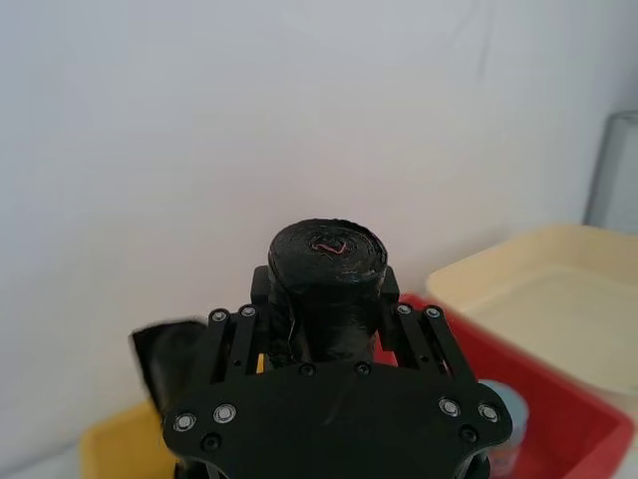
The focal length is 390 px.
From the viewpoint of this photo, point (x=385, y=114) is 18 inches away.
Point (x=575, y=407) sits 13 inches from the camera.
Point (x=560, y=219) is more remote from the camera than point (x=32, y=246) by 18 inches.
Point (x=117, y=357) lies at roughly 14 inches from the camera.
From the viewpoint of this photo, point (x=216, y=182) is 14 inches away.
